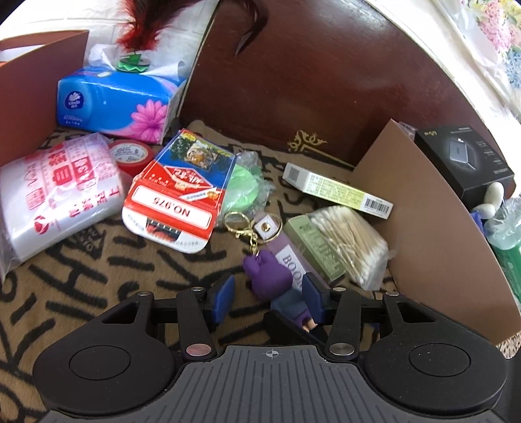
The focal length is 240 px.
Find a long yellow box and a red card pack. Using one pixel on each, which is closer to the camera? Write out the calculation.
Long yellow box: at (338, 188), depth ~ 23.5 cm
Red card pack: at (179, 192), depth ~ 14.9 cm
Comparison: 14.9 < 23.5
Closer: red card pack
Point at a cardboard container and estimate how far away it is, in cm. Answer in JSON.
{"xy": [433, 240], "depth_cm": 20.7}
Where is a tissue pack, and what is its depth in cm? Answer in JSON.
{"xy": [120, 104], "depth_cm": 18.2}
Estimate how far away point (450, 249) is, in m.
0.186
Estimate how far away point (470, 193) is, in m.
0.175
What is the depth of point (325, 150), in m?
0.343
